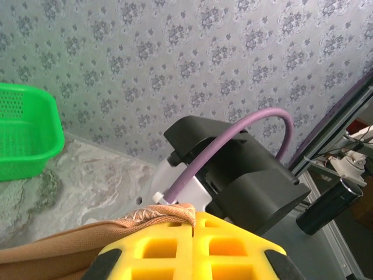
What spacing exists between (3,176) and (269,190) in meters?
0.525

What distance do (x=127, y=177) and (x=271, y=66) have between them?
469 millimetres

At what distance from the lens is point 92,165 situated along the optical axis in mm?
598

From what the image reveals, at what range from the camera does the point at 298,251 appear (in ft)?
2.156

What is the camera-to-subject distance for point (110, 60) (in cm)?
58.5

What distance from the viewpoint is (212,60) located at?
56.9 cm

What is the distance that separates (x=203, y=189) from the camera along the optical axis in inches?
5.76

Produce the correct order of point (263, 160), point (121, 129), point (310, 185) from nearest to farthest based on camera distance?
point (263, 160) < point (121, 129) < point (310, 185)

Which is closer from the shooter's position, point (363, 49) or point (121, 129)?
point (363, 49)

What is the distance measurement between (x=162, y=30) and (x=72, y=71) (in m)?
0.271

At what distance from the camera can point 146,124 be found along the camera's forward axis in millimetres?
683

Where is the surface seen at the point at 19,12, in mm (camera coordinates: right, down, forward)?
(-401, -304, 536)

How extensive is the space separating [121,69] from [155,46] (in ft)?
0.364

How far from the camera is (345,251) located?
0.740 meters

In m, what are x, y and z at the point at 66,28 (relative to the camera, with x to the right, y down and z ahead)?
(-0.298, -0.271, 0.550)

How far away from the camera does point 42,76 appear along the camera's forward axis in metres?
0.621
